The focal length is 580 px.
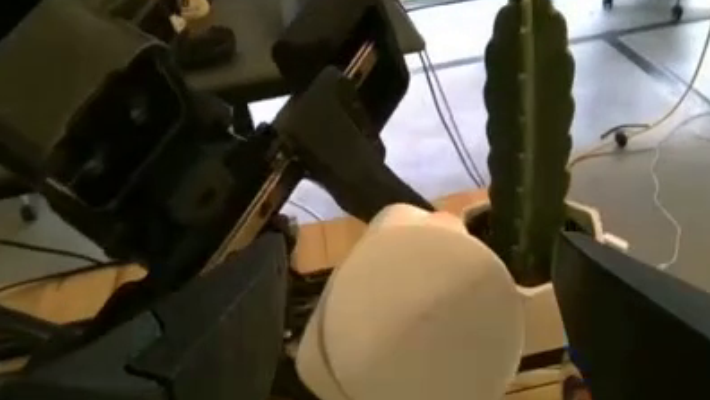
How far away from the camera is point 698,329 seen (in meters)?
0.069

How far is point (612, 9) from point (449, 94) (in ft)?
4.153

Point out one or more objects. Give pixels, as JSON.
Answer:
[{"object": "white cap", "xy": [413, 316]}]

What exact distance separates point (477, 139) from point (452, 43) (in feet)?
3.214

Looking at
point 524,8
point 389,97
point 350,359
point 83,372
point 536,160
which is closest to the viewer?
point 83,372

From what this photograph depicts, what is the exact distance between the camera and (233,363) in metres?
0.078

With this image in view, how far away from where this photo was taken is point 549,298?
48.2cm

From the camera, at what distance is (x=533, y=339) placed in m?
0.480

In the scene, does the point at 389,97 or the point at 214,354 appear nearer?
the point at 214,354

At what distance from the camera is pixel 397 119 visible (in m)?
2.691

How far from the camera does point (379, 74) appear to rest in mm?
230

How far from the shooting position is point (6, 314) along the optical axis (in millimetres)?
596

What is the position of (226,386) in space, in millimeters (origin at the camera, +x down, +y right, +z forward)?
(23, -16, 75)

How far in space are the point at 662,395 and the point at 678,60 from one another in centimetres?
310.3

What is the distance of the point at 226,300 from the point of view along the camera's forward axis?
7.8cm

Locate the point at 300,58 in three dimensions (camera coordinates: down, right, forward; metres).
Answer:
(-0.052, -0.020, 0.212)

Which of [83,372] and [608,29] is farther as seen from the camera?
[608,29]

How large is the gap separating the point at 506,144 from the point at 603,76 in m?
2.516
